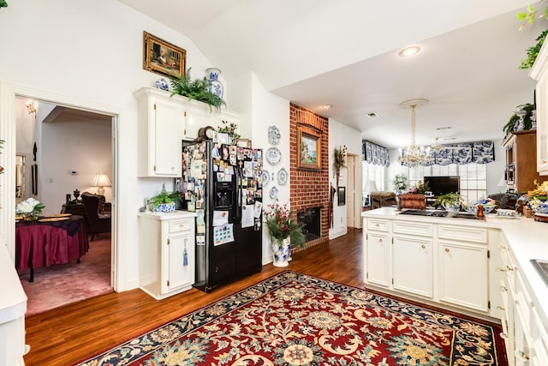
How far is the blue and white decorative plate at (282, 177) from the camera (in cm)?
419.9
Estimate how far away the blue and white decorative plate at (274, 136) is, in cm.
403.7
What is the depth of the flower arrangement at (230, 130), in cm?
358.8
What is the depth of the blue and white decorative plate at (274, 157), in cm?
402.7
